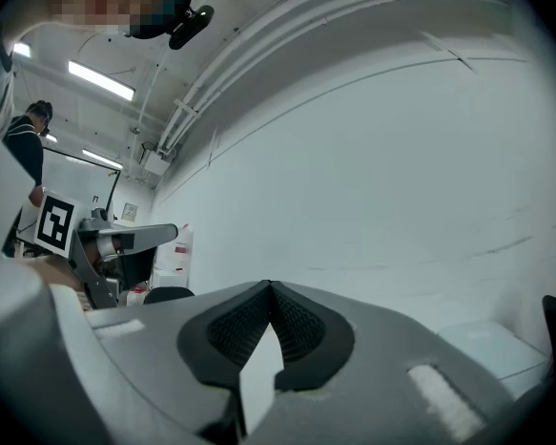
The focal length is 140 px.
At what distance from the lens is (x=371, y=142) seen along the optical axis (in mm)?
535

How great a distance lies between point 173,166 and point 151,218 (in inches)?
76.52

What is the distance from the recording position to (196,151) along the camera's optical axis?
1.900 metres

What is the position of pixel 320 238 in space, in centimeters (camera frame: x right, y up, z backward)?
(18.6, -6.9, -61.5)

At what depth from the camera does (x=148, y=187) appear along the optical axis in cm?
384.1

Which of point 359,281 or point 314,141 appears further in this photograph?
point 314,141

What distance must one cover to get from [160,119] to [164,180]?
5.694ft

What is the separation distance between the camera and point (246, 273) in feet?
2.677

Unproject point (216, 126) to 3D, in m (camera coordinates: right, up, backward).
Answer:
(-0.854, 1.344, -1.683)

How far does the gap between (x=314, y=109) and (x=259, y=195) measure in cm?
65.9

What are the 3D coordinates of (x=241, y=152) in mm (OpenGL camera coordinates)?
(-305, 593, -1117)

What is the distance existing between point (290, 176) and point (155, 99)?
299.9 cm

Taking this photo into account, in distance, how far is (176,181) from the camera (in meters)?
2.229

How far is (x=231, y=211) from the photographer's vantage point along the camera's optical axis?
1020 mm

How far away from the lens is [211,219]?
1.175 meters

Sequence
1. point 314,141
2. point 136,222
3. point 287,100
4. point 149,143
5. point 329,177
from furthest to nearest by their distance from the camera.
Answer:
point 136,222 → point 149,143 → point 287,100 → point 314,141 → point 329,177

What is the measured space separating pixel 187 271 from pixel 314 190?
4.513ft

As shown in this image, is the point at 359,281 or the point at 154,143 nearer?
the point at 359,281

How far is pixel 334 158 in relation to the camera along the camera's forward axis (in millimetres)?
636

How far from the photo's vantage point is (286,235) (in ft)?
2.353

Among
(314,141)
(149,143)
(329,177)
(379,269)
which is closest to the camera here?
(379,269)

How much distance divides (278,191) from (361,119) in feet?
1.910

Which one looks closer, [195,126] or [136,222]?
[195,126]
